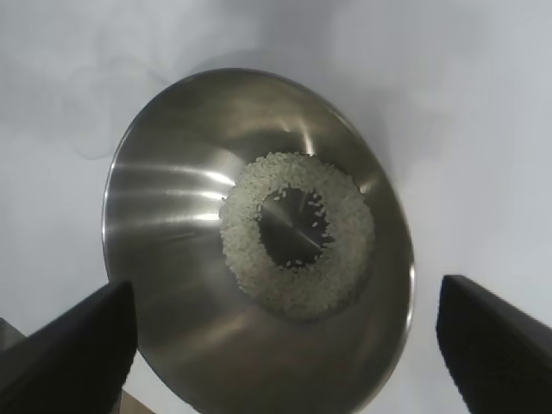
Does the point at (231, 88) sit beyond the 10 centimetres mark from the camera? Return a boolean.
True
